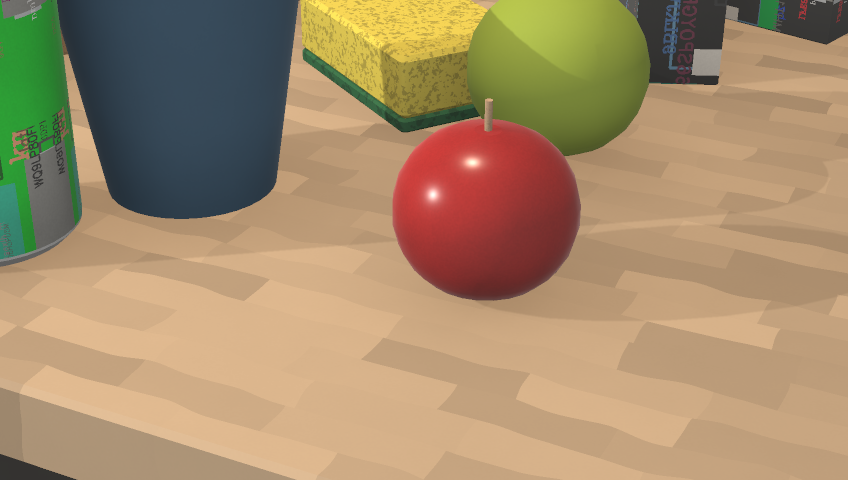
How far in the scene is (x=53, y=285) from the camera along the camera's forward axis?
1.547 feet

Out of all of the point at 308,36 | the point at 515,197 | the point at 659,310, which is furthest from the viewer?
the point at 308,36

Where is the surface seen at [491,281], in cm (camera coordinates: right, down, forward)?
(2.1, 1.3, 44.0)

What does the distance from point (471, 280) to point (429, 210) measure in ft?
0.085

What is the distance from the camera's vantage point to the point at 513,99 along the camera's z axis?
1.743 feet

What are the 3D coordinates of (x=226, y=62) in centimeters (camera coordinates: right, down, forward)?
(-6.7, -6.1, 48.2)

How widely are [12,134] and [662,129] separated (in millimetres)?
267

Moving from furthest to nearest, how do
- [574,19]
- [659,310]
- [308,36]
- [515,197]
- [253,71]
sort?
[308,36], [574,19], [253,71], [659,310], [515,197]

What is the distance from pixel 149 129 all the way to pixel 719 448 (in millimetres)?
226

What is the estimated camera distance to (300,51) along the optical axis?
66.7 cm

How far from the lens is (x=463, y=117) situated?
1.950 ft

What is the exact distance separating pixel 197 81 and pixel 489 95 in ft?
0.385

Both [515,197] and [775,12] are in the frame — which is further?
[775,12]

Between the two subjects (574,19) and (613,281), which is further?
(574,19)

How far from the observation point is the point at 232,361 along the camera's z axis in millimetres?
431

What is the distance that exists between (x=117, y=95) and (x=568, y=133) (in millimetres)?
168

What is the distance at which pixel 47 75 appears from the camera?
466 mm

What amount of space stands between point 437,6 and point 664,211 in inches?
6.34

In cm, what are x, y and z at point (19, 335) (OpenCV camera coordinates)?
(-12.7, 3.0, 44.4)

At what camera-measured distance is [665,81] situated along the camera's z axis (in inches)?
24.87

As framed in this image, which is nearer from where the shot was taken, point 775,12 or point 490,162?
point 490,162

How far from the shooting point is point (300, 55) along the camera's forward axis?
66.3 centimetres

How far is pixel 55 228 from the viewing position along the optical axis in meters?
0.487
